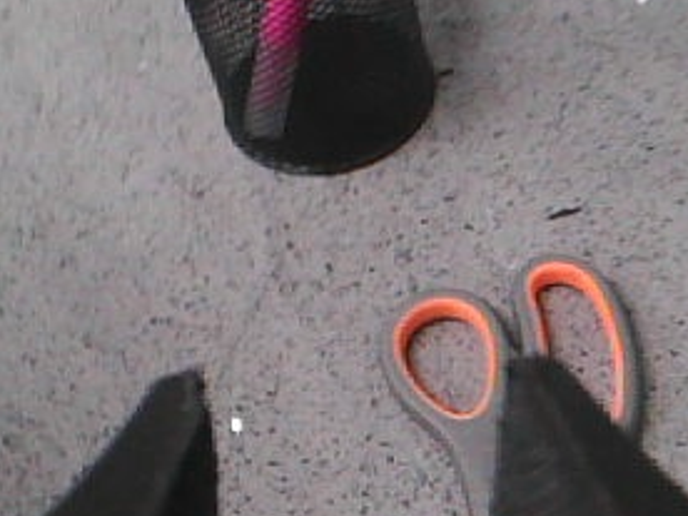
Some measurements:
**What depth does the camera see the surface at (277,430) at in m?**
0.383

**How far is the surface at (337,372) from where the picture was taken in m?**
0.392

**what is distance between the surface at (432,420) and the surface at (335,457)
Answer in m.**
0.032

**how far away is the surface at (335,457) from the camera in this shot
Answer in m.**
0.375

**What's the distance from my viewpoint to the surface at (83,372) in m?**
0.408

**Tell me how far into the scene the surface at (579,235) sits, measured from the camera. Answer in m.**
0.406

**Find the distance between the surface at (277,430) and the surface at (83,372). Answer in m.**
0.071

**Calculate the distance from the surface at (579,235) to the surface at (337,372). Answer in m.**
0.092

